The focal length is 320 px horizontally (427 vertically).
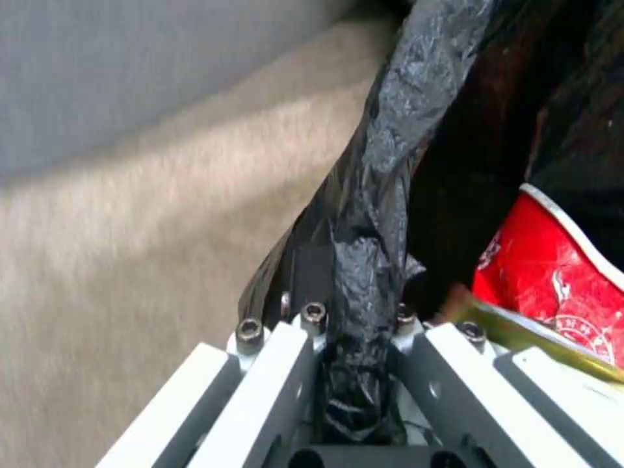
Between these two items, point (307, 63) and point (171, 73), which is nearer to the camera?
point (171, 73)

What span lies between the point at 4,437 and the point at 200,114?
1.140ft

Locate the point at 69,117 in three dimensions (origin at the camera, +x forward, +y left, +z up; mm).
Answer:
(341, 266, 98)

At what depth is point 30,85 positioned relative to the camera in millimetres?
300

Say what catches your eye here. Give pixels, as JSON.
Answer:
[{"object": "black bag", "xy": [364, 260]}]

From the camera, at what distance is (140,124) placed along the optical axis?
0.41 meters

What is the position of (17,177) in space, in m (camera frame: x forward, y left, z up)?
(0.339, 0.322, 0.048)

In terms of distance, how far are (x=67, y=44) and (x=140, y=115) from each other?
10.4cm

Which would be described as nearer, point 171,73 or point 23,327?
point 23,327

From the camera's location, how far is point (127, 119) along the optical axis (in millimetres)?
391

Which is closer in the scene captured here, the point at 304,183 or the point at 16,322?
the point at 16,322

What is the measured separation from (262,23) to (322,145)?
0.569 feet

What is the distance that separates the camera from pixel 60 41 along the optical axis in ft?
0.98

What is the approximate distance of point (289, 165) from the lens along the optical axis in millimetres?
509

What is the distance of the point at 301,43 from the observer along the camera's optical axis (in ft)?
1.92

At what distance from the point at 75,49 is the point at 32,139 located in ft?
0.29

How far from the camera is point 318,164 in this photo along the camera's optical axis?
53.6cm

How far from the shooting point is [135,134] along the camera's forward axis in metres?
0.41
